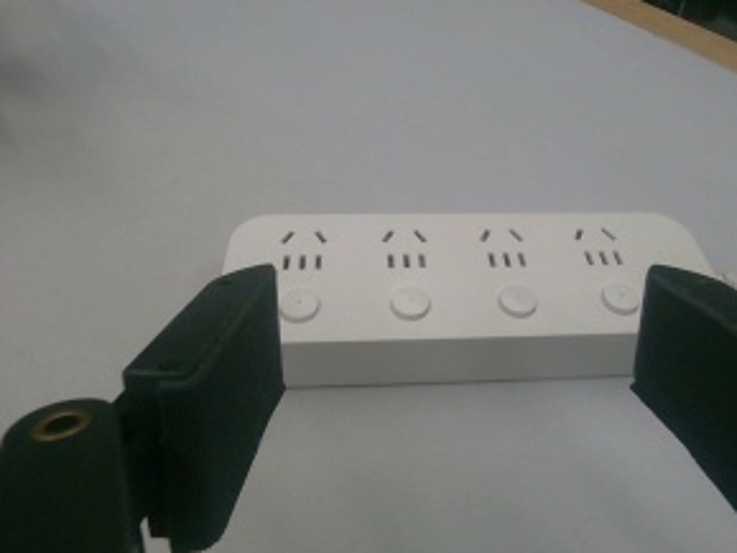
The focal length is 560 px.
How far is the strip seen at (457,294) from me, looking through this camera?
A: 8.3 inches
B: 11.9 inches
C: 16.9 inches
A
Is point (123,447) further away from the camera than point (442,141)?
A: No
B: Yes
A
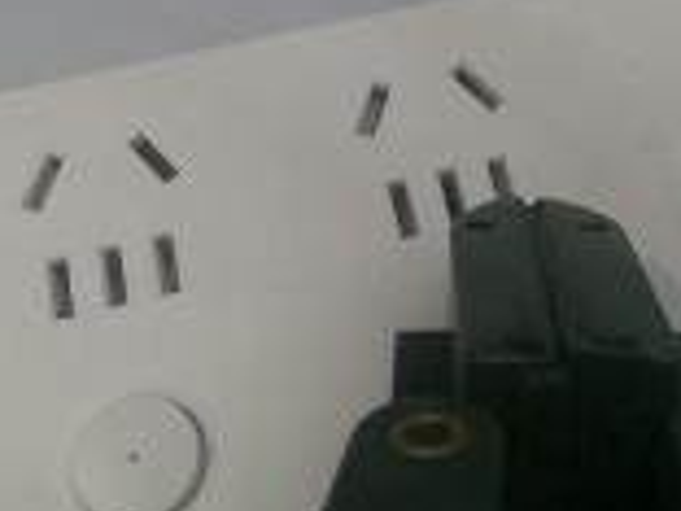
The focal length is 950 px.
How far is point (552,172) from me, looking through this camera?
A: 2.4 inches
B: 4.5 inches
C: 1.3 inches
B
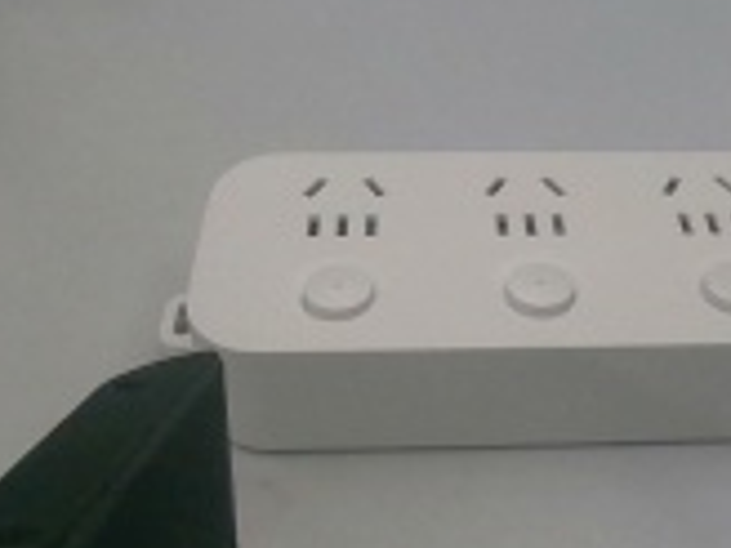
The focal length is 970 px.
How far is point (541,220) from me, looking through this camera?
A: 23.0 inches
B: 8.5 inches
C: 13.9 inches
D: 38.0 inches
B
